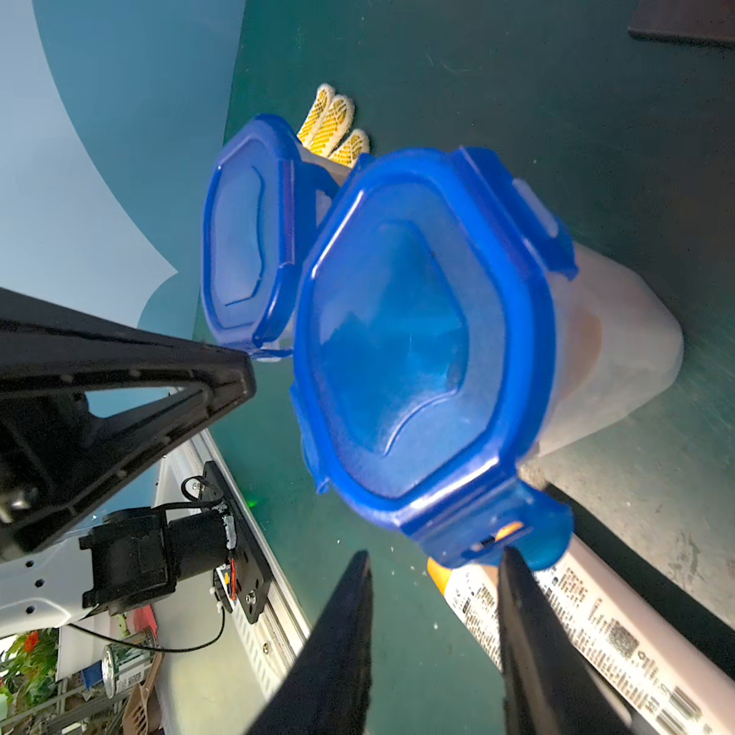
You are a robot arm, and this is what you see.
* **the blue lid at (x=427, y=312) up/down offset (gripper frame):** up: 5 centimeters
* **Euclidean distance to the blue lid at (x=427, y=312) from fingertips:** 6 centimeters
